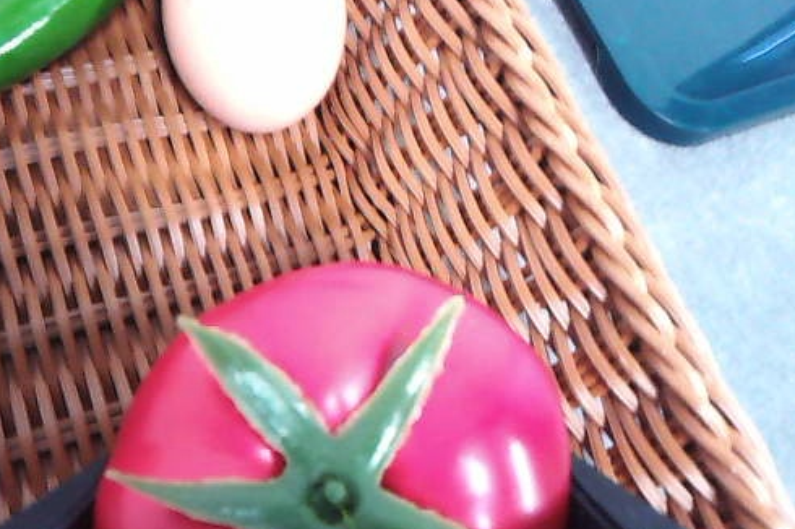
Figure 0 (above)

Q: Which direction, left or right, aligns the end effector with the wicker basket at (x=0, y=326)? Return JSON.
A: {"answer": "left"}
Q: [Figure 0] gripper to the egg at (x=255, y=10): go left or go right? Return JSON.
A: {"answer": "left"}
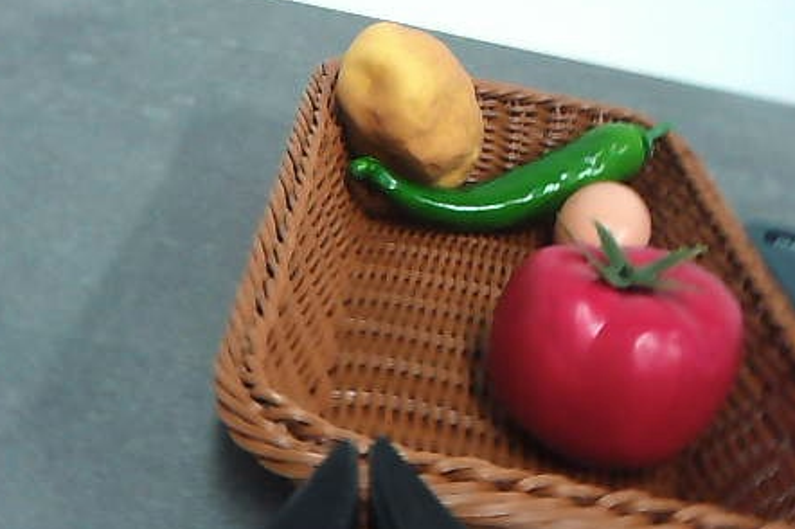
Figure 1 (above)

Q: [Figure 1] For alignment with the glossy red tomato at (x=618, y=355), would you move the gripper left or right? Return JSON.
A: {"answer": "right"}
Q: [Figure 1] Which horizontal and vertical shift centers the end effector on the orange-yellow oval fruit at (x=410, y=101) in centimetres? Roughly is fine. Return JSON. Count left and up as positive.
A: {"left_cm": -2, "up_cm": 1}
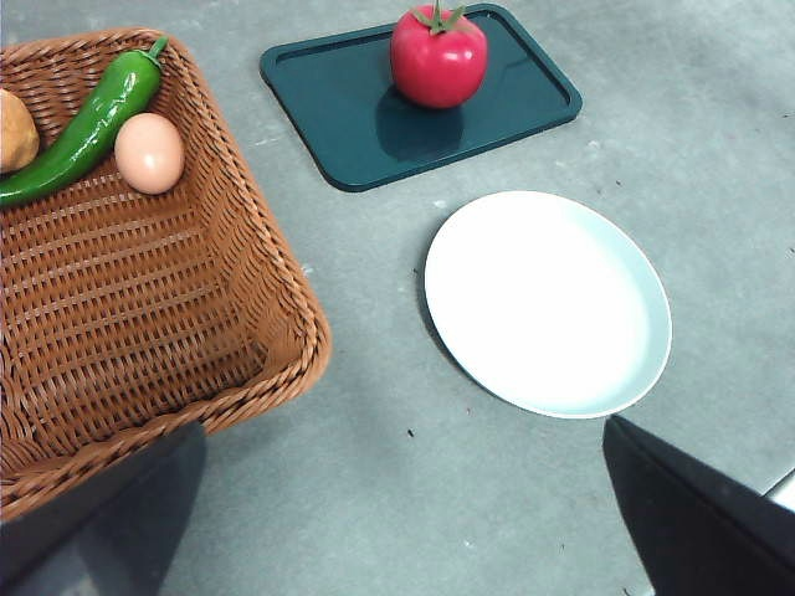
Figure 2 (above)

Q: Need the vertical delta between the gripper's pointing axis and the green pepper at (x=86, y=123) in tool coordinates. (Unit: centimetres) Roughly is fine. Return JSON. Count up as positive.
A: {"up_cm": 5}
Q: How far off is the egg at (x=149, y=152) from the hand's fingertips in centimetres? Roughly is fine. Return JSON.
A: {"answer_cm": 32}
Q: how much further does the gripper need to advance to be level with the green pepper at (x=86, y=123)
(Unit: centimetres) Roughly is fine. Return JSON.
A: {"answer_cm": 29}
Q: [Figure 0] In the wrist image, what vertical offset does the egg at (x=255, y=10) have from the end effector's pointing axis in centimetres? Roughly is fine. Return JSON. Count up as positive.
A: {"up_cm": 7}
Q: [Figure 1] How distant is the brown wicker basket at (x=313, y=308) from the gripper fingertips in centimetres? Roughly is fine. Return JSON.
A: {"answer_cm": 17}
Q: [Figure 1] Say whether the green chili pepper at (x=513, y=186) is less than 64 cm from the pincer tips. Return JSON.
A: {"answer": true}
